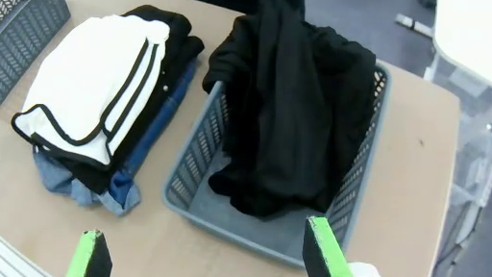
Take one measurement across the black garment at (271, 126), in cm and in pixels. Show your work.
Physical size ~ 28.8 cm
Opposite edges: (230, 202), (327, 28)
Size in pixels = sqrt((327 - 230)**2 + (202 - 28)**2) = 199 px
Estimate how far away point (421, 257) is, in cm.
46.1
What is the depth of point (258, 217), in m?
0.501
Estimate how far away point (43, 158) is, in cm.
52.5
